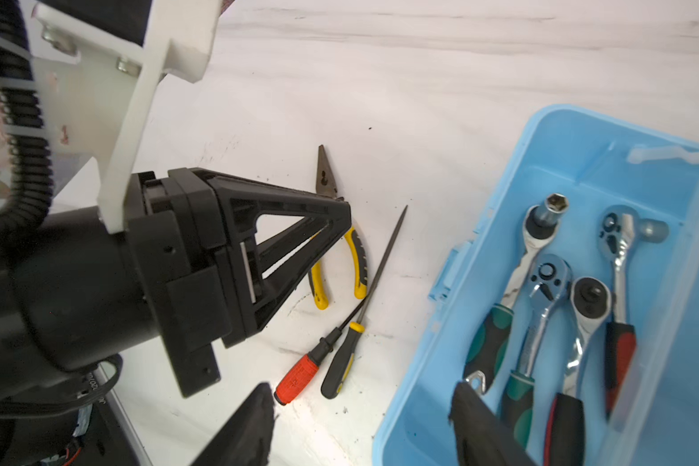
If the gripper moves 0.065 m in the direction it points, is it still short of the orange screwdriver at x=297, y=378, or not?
yes
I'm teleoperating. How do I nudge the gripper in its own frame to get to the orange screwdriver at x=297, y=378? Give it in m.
0.050 m to the left, then 0.133 m down, then 0.115 m forward
